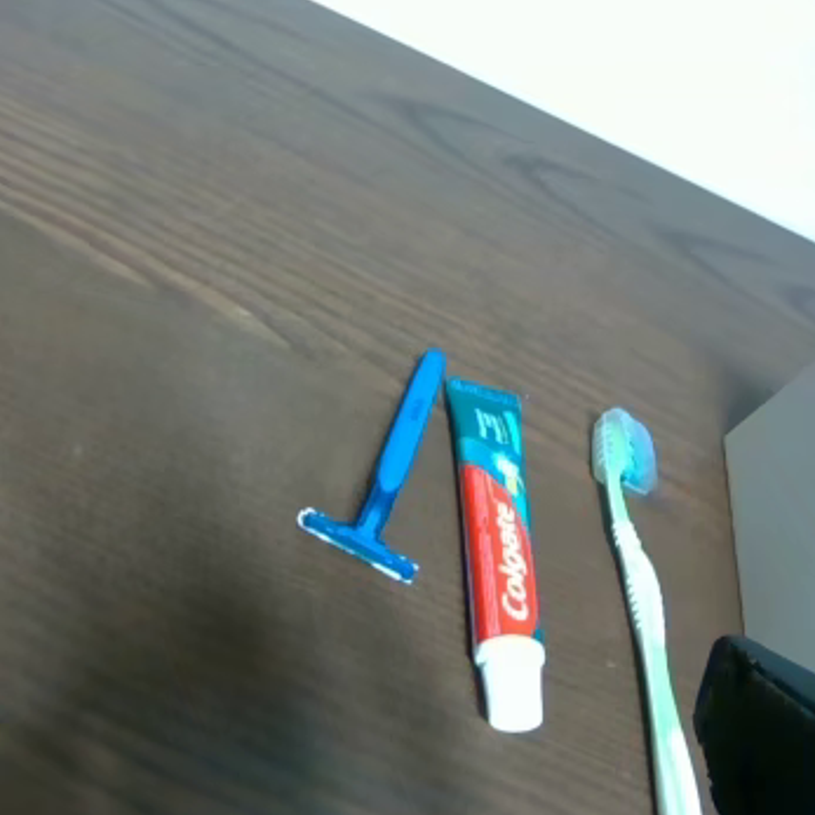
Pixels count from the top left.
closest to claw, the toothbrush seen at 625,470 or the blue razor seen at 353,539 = the blue razor
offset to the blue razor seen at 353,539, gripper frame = right by 0.012 m / down by 0.081 m / forward by 0.145 m
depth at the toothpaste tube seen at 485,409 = 0.316 m
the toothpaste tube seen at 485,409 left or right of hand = right
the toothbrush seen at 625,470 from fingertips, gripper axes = right by 0.130 m / down by 0.092 m / forward by 0.210 m
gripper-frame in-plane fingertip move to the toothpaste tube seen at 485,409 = right by 0.068 m / down by 0.065 m
